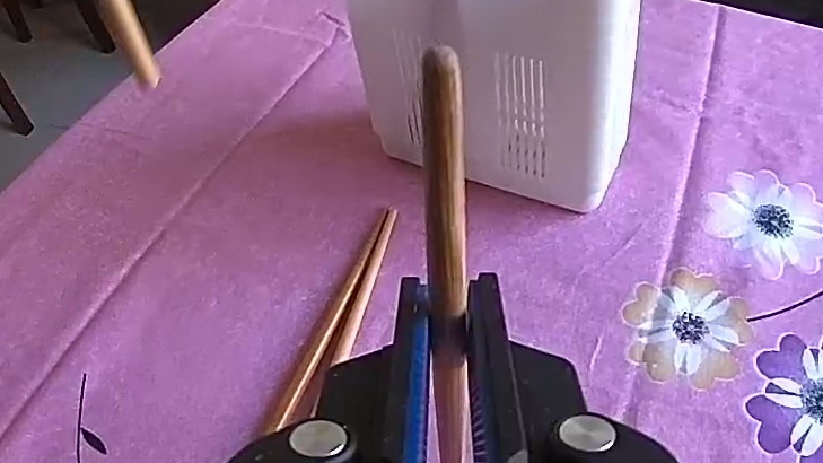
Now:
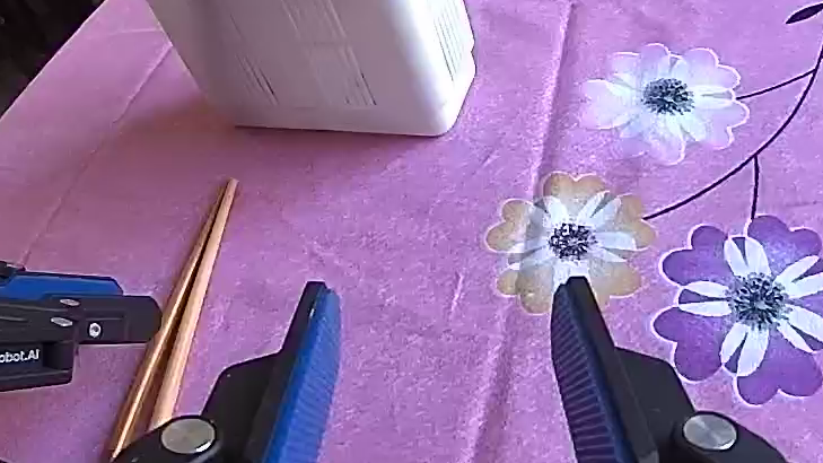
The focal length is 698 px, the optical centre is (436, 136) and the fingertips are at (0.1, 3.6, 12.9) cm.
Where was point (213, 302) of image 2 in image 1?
[370, 322]
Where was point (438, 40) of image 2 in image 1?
[611, 137]
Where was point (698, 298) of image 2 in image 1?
[779, 391]
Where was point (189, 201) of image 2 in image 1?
[344, 219]
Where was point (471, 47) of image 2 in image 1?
[623, 143]
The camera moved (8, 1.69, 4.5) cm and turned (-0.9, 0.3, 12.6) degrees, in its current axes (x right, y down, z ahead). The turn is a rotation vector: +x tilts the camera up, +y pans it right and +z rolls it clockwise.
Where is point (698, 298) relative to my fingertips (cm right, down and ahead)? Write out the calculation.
Match in image 1: (779, 391)
Lens distortion: too large to triangulate
Depth by eye ≈ 22.0 cm
Right of the camera ≈ 8.9 cm
Down from the camera ≈ 5.5 cm
From the fingertips = (right, down, depth) − fingertips = (8.9, 5.5, 22.0) − (0.1, 3.6, 12.9) = (8.8, 1.9, 9.1) cm
Between the fingers? no
